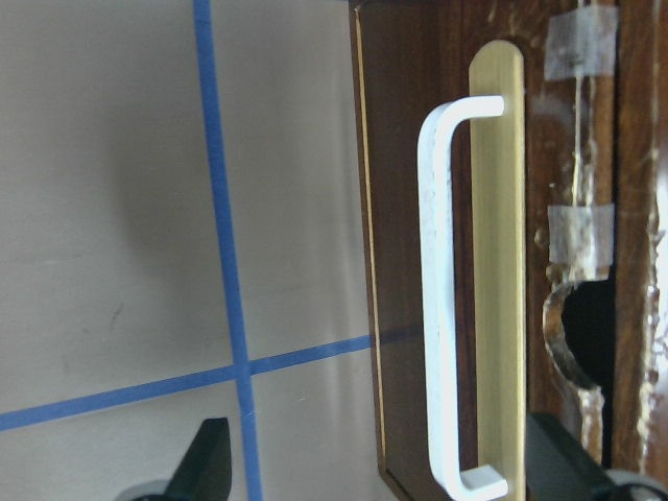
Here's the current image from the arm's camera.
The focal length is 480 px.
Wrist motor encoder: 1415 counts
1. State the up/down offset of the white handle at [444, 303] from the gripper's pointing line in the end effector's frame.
1.4 inches up
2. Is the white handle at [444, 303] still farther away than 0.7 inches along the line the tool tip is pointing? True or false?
true
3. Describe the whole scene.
A dark brown wooden piece of furniture with a white pull handle on a pale yellowish backing plate stands over a light grey tiled floor. The floor has blue lines running along it, and clear tape is stuck to the wood near a dark round hole. Dark gripper parts show at the bottom edge of the photo.
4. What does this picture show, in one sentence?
It shows a close view of a white handle on dark brown wood, with a grey floor marked by blue lines beside it.
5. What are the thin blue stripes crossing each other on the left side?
They are blue lines on the light grey tiled floor.
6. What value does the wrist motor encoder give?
The wrist motor encoder reads 1415 counts.
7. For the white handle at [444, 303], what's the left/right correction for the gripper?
1.1 inches right
